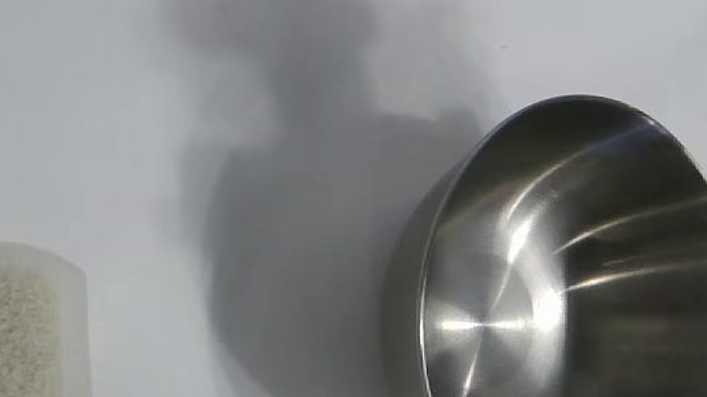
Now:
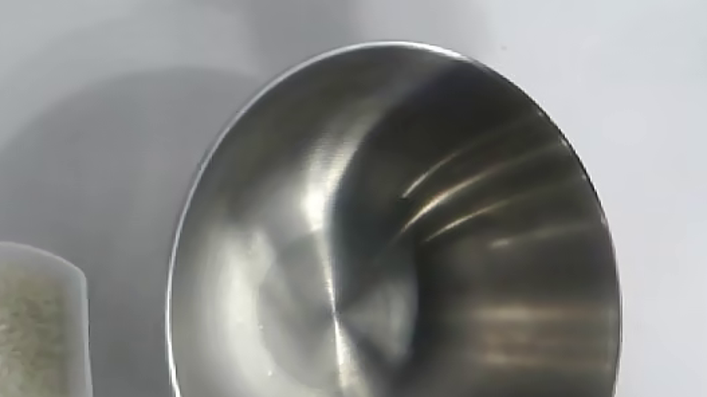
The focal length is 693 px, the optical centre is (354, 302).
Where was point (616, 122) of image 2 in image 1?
hidden
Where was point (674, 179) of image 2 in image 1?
hidden
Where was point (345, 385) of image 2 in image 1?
moved
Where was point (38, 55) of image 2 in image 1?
[39, 52]
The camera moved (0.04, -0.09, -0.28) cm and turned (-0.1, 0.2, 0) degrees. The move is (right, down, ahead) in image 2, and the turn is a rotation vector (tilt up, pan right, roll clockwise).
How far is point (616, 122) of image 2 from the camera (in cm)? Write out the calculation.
Match in image 1: hidden, so can't triangulate
Estimated depth ~ 40.6 cm
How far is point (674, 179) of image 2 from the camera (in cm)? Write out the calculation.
Match in image 1: hidden, so can't triangulate
Estimated depth ~ 42.4 cm
